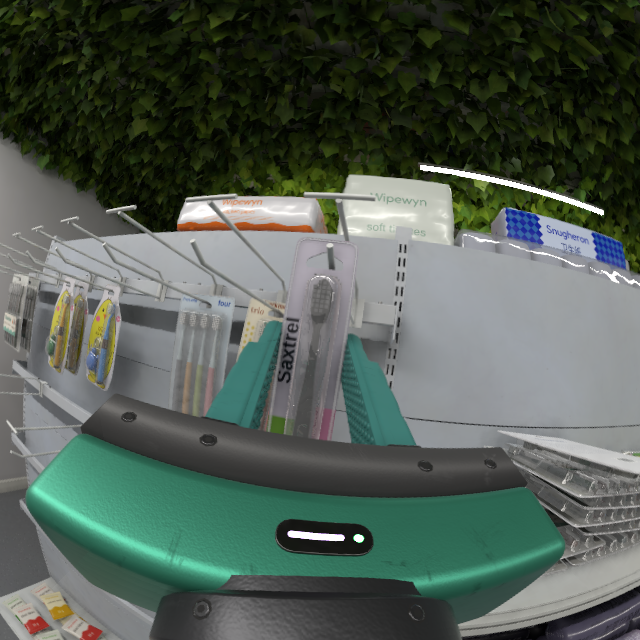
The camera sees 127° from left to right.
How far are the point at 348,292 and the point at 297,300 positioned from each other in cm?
3.5

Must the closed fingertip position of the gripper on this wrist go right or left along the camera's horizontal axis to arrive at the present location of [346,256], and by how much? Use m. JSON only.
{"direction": "right", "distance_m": 0.024}

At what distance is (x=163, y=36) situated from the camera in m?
0.612

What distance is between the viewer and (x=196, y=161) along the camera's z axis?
58.80 inches

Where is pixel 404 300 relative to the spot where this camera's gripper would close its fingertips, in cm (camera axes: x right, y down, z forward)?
(14.9, -4.9, 26.8)

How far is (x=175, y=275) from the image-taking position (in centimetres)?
57.2

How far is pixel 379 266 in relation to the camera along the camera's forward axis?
494 mm

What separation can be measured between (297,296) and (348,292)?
0.034 meters

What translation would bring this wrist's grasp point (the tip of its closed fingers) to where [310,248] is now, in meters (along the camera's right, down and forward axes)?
(0.000, -0.066, -0.011)

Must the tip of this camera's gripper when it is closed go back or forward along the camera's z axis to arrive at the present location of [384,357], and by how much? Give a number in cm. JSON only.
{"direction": "forward", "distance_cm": 25.8}

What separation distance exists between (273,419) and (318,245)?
12.3 centimetres

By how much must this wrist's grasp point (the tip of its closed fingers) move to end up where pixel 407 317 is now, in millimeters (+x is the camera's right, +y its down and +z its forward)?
(153, -21, 262)

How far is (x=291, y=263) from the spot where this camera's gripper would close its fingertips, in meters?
0.343

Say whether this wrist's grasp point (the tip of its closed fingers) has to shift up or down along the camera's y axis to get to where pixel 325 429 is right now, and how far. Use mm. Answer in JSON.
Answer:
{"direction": "down", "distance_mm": 56}

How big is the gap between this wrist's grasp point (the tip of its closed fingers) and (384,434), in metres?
0.116

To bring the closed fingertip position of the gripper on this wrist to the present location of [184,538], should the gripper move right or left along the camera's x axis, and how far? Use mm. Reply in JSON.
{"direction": "left", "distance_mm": 18}

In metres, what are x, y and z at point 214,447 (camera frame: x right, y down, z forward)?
(-0.026, 0.032, 0.064)

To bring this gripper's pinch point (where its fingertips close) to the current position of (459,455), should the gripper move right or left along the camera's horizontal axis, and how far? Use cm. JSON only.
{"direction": "right", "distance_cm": 4.9}

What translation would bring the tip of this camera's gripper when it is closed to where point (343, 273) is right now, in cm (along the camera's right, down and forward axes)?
(2.2, -4.8, -1.4)

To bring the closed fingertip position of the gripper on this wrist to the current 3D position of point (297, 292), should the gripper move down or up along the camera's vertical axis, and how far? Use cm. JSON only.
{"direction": "up", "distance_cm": 3.5}
